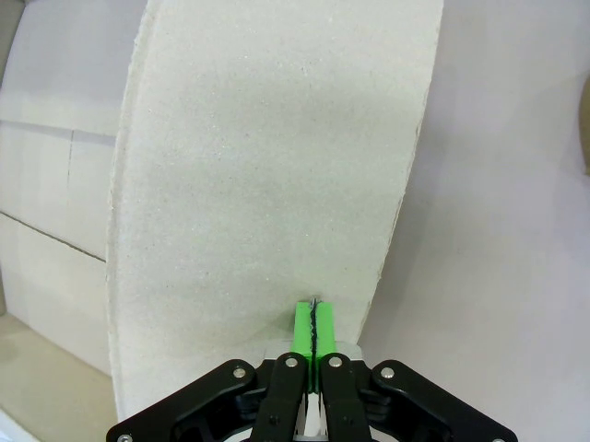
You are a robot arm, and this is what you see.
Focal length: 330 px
[request] Quick one: depth of the spot at pixel (483, 370), in m? Answer in JSON.
[reply] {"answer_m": 0.207}
[request] Say which is more distant from the camera: the spot at pixel (476, 284) or the spot at pixel (202, 99). Answer in JSON.
[reply] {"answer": "spot at pixel (476, 284)"}
[request] Is the spot at pixel (265, 204) farther from the camera than the spot at pixel (41, 335), or is it the other way around? Answer in JSON.
[reply] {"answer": "spot at pixel (41, 335)"}
[request] Hey, which is nearer the camera, the spot at pixel (241, 37) or the spot at pixel (97, 340)? Answer in JSON.
[reply] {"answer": "spot at pixel (241, 37)"}
[request] The spot at pixel (476, 284) and the spot at pixel (483, 370): distance, in m? Answer in JSON.
[reply] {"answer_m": 0.075}
[request] Say how far the spot at pixel (202, 99) is from the spot at pixel (265, 204). Give it in m. Answer in JSON.
[reply] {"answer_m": 0.047}
